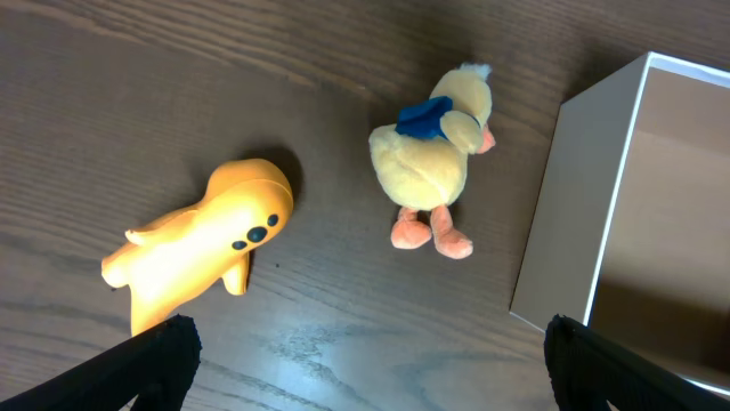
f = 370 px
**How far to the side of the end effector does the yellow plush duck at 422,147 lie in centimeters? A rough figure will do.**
right by 4

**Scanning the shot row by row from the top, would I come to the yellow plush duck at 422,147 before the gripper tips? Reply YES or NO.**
YES

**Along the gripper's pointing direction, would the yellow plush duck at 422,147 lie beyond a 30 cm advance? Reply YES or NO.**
NO

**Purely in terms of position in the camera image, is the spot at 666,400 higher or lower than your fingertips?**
lower

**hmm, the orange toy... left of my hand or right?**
left

